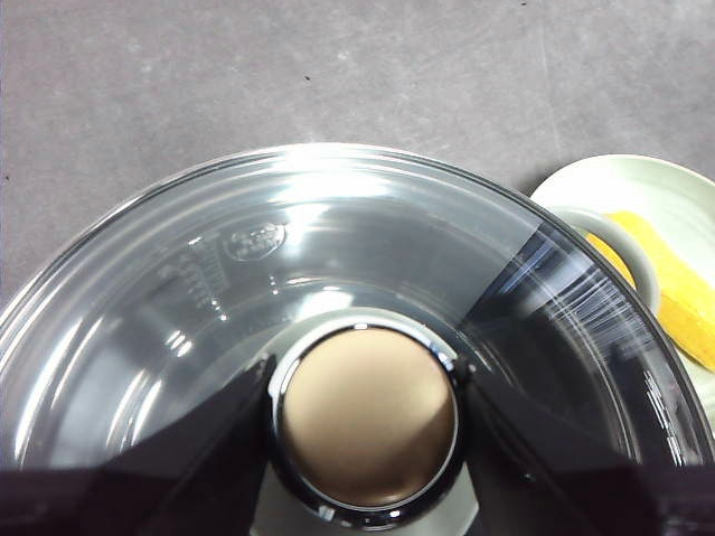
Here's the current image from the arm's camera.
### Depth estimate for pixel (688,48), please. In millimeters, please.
476

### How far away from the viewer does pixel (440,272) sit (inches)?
7.5

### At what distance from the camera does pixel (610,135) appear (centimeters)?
42.1

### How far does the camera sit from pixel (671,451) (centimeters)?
16.0

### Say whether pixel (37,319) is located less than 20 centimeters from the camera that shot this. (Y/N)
Y

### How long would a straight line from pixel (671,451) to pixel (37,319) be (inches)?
7.8

